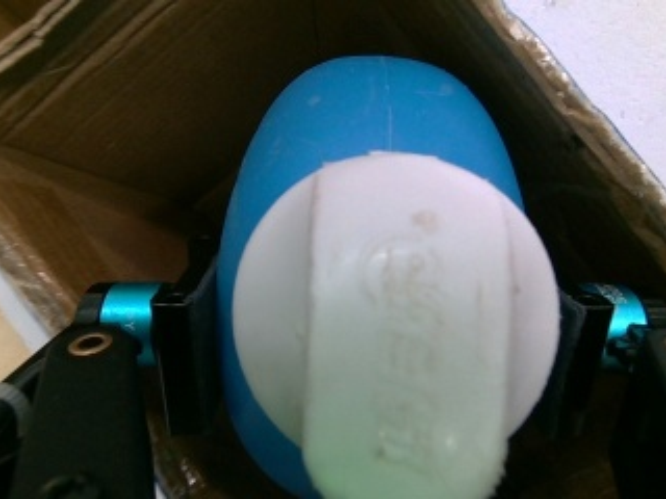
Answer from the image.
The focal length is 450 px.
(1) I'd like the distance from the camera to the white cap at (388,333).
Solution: ~2.2 inches.
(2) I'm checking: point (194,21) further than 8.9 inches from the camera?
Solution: No.
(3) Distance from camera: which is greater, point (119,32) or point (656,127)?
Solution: Point (656,127).
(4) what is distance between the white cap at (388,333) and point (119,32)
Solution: ~3.7 inches.
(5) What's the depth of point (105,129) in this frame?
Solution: ~5.0 inches.
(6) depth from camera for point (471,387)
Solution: ~2.2 inches.
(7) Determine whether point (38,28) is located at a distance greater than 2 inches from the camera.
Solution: Yes.
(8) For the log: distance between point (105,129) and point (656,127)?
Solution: ~10.3 inches.
